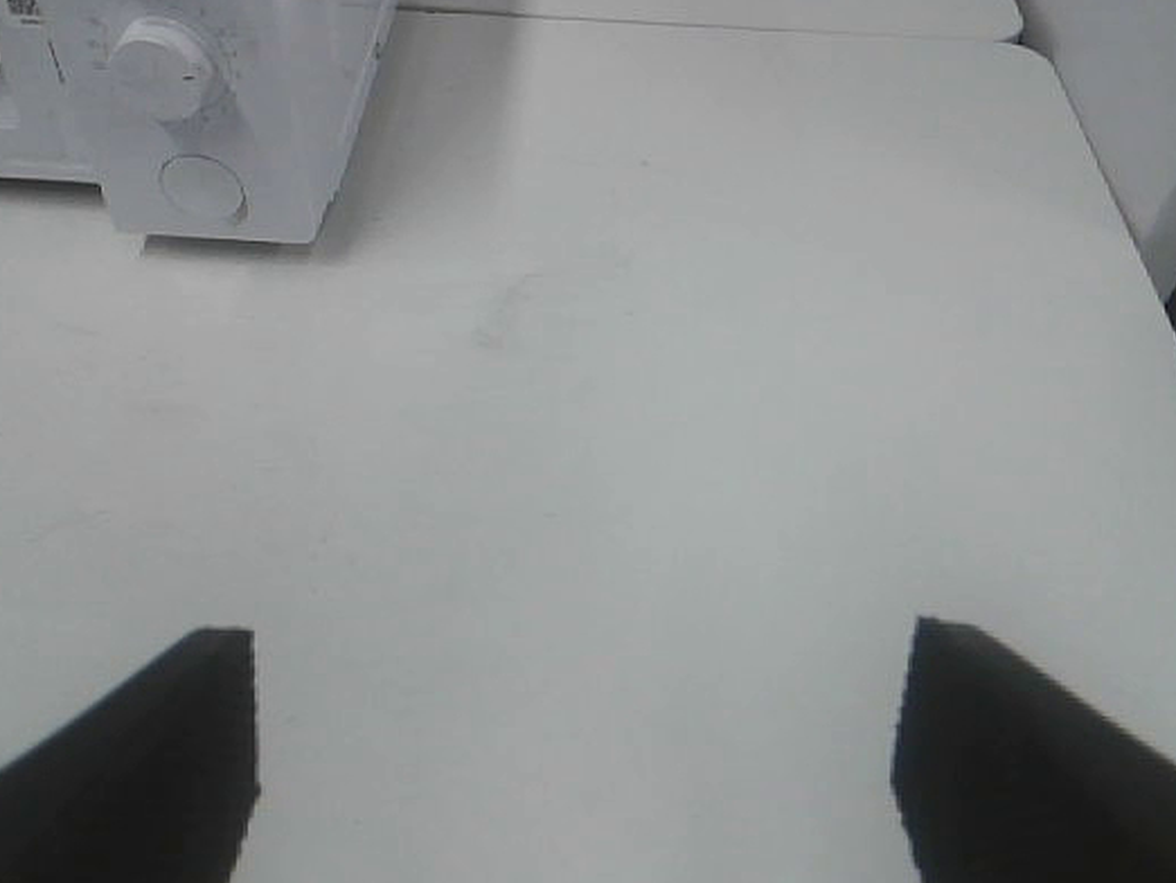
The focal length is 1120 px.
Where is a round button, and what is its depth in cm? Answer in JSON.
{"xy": [201, 185], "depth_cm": 49.8}
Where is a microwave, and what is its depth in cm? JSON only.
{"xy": [181, 64], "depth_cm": 43.6}
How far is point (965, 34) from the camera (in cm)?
70.1
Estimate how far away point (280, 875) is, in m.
0.35
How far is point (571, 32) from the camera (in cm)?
68.6
